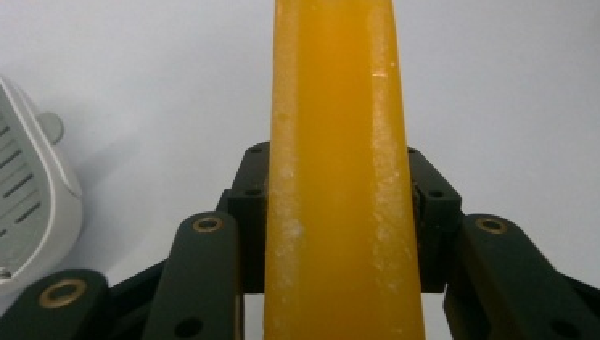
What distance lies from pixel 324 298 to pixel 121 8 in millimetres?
288

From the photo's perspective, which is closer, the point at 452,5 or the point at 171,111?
the point at 171,111

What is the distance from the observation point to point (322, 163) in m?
0.08

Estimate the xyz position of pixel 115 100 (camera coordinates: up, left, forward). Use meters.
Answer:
(0.048, 0.128, 0.244)

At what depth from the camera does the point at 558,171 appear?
240mm

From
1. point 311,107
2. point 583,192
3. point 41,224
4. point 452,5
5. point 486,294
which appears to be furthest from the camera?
point 452,5

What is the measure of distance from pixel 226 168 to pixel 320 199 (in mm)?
165

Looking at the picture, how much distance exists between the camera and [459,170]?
237 mm

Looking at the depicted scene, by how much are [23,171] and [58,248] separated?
0.05 m

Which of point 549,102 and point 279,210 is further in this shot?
point 549,102

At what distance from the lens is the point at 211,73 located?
0.26 meters

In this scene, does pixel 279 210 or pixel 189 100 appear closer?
pixel 279 210

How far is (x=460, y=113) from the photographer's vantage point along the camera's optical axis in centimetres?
25.0

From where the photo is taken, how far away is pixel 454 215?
0.261 ft

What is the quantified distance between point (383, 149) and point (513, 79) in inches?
9.41

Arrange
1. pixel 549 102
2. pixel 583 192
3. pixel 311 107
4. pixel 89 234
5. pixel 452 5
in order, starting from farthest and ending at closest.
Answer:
pixel 452 5, pixel 549 102, pixel 583 192, pixel 89 234, pixel 311 107

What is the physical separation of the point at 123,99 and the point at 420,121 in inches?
8.23

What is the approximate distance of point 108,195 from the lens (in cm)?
22.2

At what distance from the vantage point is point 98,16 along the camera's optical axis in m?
0.27

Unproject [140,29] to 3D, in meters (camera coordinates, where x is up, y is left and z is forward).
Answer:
(0.104, 0.119, 0.265)

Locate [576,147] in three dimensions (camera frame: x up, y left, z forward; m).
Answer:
(0.016, -0.200, 0.246)

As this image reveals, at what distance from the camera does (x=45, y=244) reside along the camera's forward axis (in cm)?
16.6

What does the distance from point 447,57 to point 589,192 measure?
0.14 metres
